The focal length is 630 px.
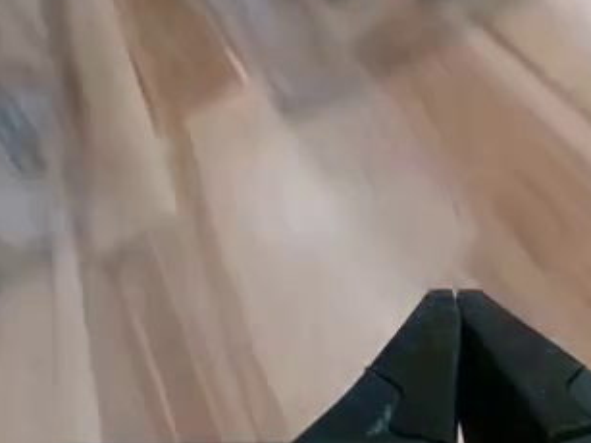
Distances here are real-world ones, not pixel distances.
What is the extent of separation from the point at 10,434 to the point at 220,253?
88mm

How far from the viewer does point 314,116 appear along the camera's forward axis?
0.809 ft

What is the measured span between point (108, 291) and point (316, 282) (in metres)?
0.084

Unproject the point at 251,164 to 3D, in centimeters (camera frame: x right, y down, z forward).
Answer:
(-1.6, -2.2, 24.7)

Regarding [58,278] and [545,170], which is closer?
[545,170]

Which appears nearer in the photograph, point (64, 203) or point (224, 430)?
point (224, 430)

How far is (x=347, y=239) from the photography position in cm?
20.4

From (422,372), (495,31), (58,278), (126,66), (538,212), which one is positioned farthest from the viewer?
(126,66)

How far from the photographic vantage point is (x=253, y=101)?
0.270 meters

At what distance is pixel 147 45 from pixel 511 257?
0.239m

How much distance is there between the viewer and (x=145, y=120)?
0.979ft

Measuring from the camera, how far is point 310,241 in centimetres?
21.0

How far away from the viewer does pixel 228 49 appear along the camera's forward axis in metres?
0.303

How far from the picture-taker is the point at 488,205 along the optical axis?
0.611 feet

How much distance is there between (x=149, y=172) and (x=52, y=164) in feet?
0.206

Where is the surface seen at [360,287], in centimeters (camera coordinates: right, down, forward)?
(2.0, 2.0, 19.1)

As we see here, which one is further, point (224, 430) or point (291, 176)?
point (291, 176)

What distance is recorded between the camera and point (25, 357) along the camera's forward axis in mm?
240

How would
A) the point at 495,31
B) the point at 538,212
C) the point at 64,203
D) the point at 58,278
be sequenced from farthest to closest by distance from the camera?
the point at 64,203
the point at 58,278
the point at 495,31
the point at 538,212

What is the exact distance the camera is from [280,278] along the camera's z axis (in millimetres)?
208

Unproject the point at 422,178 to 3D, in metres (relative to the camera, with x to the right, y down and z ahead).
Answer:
(0.042, -0.014, 0.204)

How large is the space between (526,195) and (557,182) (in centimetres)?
1.0

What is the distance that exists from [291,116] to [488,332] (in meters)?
0.182
